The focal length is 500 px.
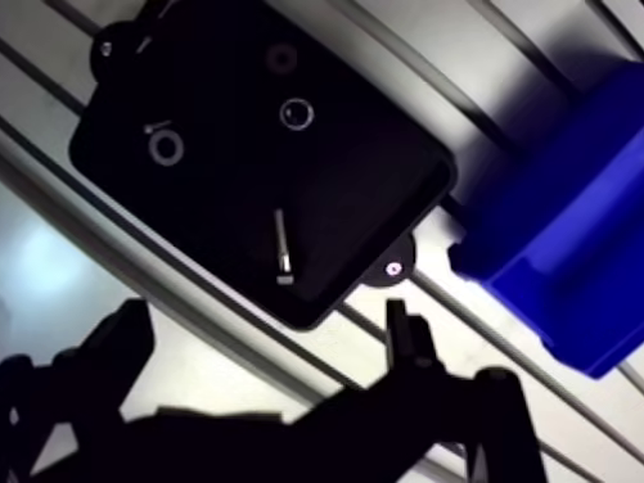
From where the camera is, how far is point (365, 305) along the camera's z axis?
1.061 ft

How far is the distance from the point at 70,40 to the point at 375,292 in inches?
10.29

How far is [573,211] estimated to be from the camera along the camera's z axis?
0.905 ft

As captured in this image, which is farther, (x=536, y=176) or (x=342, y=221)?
(x=342, y=221)

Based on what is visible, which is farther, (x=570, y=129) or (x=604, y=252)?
(x=604, y=252)

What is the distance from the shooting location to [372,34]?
0.254 meters

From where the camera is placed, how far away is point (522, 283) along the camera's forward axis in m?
0.280

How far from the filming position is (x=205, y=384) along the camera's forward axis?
14.11 inches

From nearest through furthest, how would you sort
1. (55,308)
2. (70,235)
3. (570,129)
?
(570,129) → (70,235) → (55,308)

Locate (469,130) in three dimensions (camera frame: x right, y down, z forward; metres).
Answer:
(0.083, -0.064, 0.267)

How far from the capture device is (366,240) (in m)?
0.300

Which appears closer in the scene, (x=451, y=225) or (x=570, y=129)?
(x=570, y=129)

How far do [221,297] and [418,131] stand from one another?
17.4 centimetres

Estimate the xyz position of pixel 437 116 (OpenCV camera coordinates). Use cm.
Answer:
(6.4, -7.1, 26.6)

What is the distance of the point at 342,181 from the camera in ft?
0.937

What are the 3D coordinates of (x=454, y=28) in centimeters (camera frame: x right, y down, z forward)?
(7.0, -11.6, 24.3)

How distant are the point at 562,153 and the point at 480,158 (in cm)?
5.1

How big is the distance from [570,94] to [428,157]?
0.310 ft

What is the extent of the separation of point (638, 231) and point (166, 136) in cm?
29.9

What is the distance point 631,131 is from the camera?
18.8 cm

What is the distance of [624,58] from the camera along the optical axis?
0.233 m

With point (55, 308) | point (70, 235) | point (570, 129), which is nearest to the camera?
point (570, 129)

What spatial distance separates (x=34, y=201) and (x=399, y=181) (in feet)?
0.841
